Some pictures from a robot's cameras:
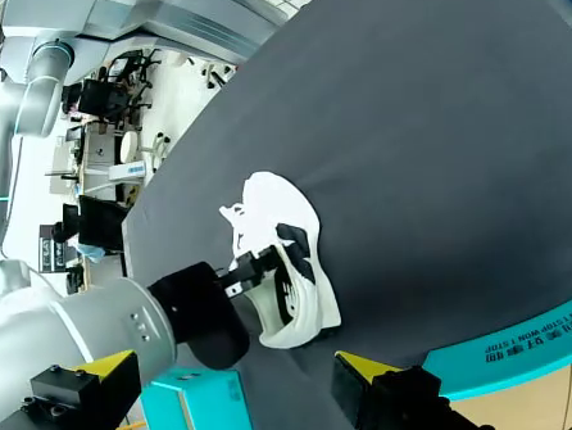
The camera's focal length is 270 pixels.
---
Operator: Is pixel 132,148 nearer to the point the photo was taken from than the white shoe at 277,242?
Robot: no
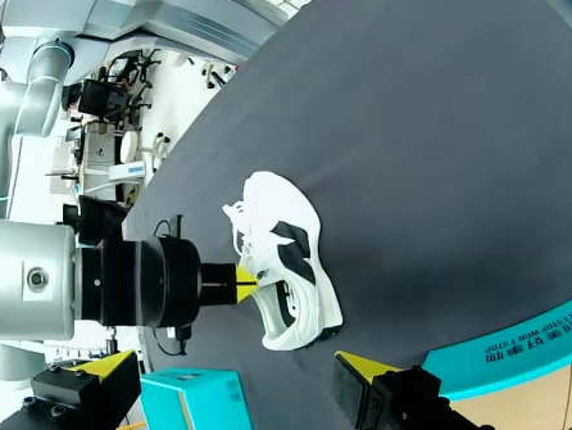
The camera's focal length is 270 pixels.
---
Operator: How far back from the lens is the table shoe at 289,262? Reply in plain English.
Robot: Roughly 0.36 m.
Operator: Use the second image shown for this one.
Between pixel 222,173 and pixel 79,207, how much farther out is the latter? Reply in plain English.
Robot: Pixel 79,207 is farther by 1.17 m.
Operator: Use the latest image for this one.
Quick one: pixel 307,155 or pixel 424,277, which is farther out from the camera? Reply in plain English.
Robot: It's pixel 307,155.
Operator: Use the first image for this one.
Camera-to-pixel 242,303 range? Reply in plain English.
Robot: The depth is 0.52 m.
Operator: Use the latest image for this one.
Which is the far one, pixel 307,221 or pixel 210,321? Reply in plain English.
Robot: Pixel 210,321, by depth.
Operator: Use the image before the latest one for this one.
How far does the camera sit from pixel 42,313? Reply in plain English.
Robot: The camera is 0.12 m from pixel 42,313.
